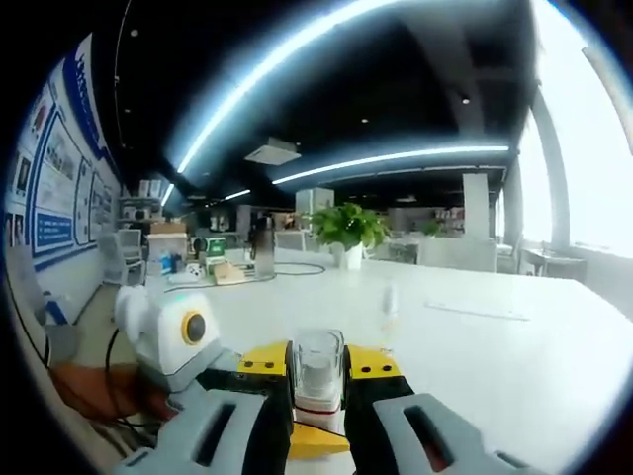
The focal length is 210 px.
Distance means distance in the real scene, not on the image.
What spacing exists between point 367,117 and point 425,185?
3103 mm

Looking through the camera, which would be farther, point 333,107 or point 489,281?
point 333,107

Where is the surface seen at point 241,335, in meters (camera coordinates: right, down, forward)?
(-0.146, 0.162, 0.325)

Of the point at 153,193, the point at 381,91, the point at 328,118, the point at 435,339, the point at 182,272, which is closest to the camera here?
the point at 435,339

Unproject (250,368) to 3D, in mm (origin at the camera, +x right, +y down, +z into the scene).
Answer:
(-31, 52, 72)

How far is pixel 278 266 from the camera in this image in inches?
41.22

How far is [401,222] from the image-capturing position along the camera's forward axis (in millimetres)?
5257

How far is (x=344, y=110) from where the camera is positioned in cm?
258.2

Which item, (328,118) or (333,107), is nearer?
(333,107)

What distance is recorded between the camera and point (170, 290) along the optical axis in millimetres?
514

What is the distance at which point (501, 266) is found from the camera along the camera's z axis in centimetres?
189.9

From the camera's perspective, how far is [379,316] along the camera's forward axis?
17.32 inches

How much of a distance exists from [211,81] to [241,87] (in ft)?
1.486

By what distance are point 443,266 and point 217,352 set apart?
1.233 meters

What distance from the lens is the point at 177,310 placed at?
114mm

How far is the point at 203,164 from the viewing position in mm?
4137

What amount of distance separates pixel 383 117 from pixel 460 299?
3.003 meters

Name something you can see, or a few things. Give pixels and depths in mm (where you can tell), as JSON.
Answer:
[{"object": "clear cover", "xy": [317, 365]}, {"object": "container", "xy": [390, 305], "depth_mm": 285}, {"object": "potted plant", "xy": [348, 236], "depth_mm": 914}]
